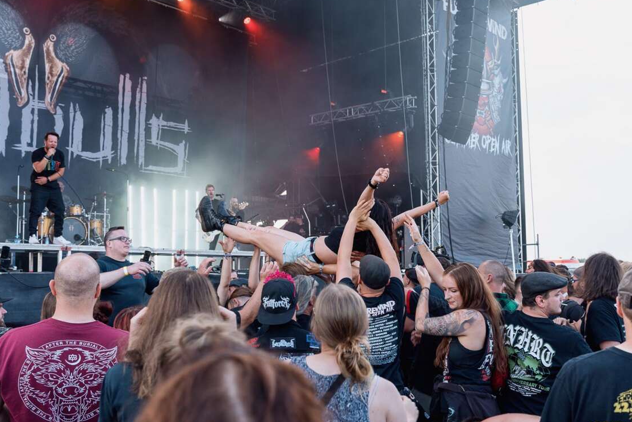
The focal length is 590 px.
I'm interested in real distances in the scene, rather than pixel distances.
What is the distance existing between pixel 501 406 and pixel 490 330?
15.0 inches

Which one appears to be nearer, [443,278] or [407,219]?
[443,278]

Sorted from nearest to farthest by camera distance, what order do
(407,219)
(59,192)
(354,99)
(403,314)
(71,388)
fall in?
(71,388) → (403,314) → (407,219) → (59,192) → (354,99)

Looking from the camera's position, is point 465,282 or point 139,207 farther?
point 139,207

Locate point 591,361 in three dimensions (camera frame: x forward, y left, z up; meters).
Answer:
(1.82, -0.87, -0.48)

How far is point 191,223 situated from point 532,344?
12.4 meters

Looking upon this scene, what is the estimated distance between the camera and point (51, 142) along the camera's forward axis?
8043 millimetres

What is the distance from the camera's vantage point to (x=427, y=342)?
3.61 meters

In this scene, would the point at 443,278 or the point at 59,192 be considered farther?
the point at 59,192

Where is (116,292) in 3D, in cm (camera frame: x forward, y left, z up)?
(432, 144, -59)

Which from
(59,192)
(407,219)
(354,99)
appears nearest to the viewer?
(407,219)

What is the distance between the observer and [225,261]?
4.50m

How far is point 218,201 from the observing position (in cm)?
1228

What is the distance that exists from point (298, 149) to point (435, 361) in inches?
428

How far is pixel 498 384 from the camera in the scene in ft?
9.58

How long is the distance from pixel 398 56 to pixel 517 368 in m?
9.97

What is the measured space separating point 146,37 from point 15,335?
12.6m

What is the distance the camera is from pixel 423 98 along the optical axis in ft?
37.6

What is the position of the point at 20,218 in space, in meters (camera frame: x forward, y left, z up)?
(11.43, 5.60, -0.15)

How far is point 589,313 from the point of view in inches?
117

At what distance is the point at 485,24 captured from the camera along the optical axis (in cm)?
1113

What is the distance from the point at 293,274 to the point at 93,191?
9.68 m

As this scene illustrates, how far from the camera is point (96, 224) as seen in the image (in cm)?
1154
